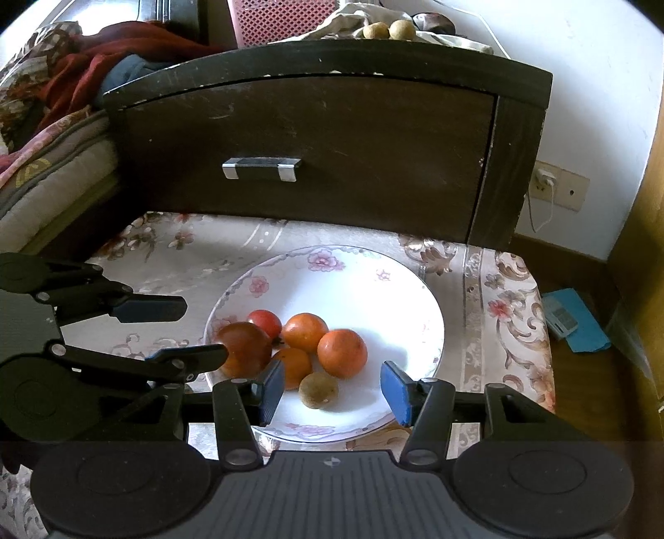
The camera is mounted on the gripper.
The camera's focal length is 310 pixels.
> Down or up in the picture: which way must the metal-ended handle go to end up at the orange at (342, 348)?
down
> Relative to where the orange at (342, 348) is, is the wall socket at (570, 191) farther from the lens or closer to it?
farther
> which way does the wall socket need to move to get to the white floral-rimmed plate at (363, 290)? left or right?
left
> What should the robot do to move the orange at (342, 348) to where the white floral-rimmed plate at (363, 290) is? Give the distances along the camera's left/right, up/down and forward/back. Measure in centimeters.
2.0 right, 4.0 up, 6.9 forward
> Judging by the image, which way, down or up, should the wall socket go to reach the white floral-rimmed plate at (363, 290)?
down
